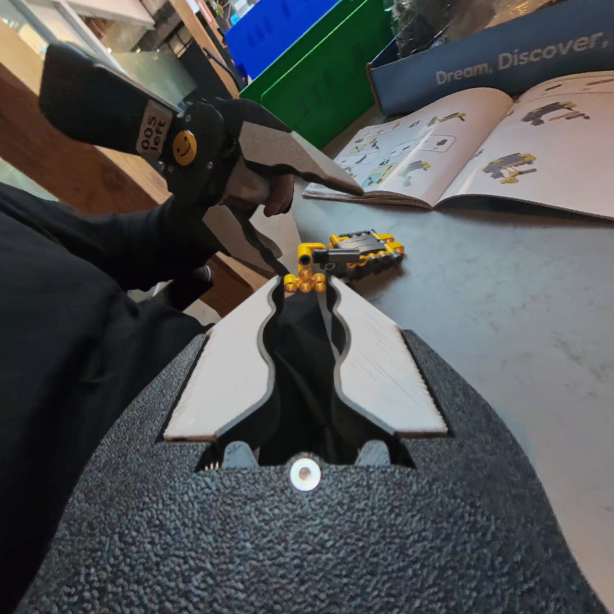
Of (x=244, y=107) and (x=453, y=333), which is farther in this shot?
(x=244, y=107)

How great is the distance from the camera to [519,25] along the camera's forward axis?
7.79 inches

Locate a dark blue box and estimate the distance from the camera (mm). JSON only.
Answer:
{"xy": [503, 66], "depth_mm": 223}

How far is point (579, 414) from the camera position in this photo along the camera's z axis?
107 millimetres

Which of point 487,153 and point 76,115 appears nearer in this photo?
point 76,115

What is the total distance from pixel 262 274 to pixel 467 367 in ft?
0.485

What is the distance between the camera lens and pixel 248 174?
208 millimetres

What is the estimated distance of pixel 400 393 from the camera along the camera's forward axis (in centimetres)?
7.3

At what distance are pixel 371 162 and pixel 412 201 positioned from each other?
10.0 centimetres

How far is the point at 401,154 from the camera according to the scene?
0.254m

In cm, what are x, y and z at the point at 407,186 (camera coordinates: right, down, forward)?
(8.7, -10.3, 22.4)

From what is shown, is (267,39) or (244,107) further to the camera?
(267,39)

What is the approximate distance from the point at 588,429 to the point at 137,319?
312 mm

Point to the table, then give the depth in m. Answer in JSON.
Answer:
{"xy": [503, 297], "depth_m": 0.148}

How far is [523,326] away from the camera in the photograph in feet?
0.442

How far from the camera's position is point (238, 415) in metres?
0.067

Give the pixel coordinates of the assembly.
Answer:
(367, 253)

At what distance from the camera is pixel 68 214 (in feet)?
1.023

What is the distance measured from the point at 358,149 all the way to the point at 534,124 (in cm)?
18.7

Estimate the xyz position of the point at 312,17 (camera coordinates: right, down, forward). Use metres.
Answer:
(0.012, -0.627, 0.568)

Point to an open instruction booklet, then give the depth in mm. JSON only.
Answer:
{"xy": [486, 154], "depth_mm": 197}
